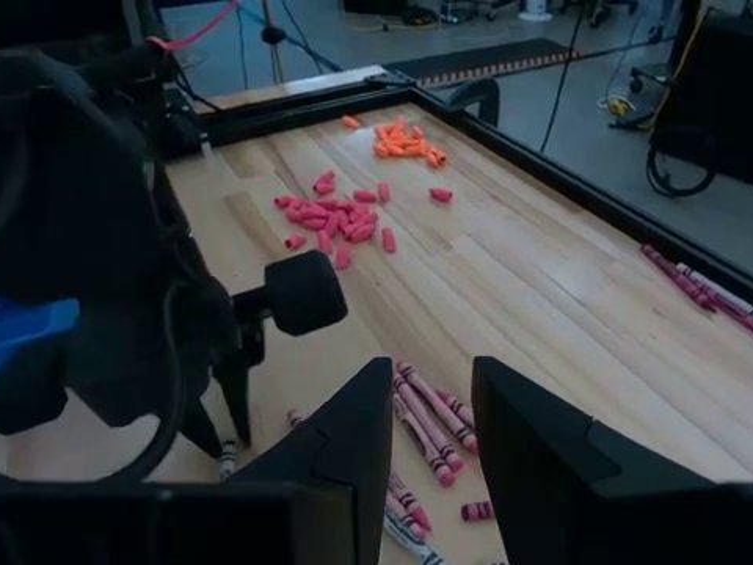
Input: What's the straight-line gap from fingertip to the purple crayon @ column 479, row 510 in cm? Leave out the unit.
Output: 20.7
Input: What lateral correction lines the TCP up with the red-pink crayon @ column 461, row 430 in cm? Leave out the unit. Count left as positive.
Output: -3.6
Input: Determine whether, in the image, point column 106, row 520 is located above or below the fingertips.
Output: below
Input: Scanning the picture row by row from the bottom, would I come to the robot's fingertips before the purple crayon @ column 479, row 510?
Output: no
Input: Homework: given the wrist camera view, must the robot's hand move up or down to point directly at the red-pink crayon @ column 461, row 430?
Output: down
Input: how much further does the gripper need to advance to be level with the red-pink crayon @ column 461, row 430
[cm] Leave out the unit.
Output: 17.1
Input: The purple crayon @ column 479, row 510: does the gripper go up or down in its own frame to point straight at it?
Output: down
